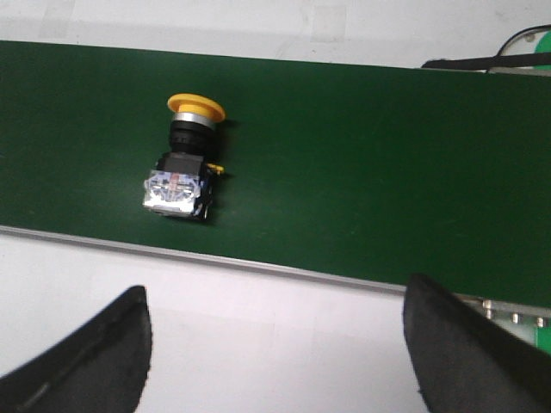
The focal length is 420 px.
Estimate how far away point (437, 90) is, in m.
0.28
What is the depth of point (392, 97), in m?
0.28
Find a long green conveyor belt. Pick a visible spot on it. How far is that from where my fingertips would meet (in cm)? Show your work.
Where the fingertips would meet: pixel (281, 312), depth ≈ 11.7 cm
Long green conveyor belt: pixel (380, 174), depth ≈ 27.1 cm
Ahead = object depth − fingertip depth = 27.1 − 11.7 = 15.4 cm
Right of the fingertips ≈ 6.5 cm
Down from the fingertips ≈ -4.7 cm
Total distance = √(ahead² + right² + down²) = √(15.4² + 6.5² + (-4.7)²) = 17.4 cm
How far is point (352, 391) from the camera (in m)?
0.30
